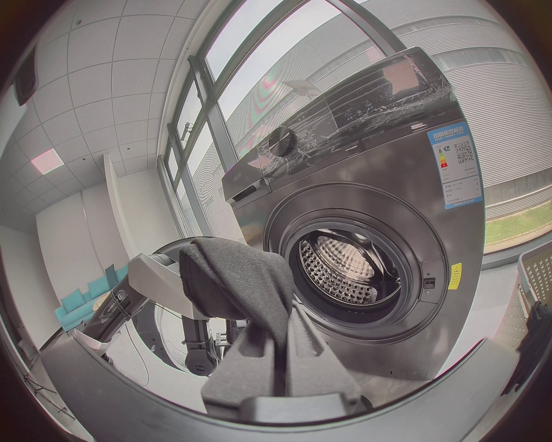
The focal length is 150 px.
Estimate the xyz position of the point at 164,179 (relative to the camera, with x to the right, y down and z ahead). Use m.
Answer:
(-2.768, -1.010, 3.058)

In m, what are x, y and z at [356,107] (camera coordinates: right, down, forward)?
(0.117, -0.167, 0.171)

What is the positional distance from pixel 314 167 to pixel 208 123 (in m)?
1.569

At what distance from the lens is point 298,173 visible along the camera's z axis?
10.99 inches

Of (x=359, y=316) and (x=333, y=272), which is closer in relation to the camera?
(x=359, y=316)

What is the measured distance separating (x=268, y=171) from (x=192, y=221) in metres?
3.163

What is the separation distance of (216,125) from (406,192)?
5.451 feet

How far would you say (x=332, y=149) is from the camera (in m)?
0.220

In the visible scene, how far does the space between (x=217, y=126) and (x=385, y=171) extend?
1622 mm

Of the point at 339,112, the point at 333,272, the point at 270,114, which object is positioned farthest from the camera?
the point at 270,114

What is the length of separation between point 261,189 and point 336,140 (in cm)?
21.0

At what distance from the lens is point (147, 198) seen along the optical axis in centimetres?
298.7

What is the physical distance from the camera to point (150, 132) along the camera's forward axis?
2.153 meters

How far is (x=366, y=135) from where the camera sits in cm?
17.9

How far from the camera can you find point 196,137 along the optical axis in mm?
1816

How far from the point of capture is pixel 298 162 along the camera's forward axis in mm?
268

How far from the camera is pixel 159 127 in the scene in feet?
7.165

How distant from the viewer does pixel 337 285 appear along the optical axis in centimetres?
49.1

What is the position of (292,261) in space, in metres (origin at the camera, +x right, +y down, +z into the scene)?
(0.045, 0.117, 0.422)

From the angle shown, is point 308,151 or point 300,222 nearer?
point 308,151

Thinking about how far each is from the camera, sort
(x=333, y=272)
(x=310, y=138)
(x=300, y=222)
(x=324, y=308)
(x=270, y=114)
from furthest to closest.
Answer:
1. (x=270, y=114)
2. (x=333, y=272)
3. (x=324, y=308)
4. (x=300, y=222)
5. (x=310, y=138)

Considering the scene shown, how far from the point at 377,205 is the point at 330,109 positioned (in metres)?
0.174

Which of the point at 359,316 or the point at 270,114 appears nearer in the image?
the point at 359,316
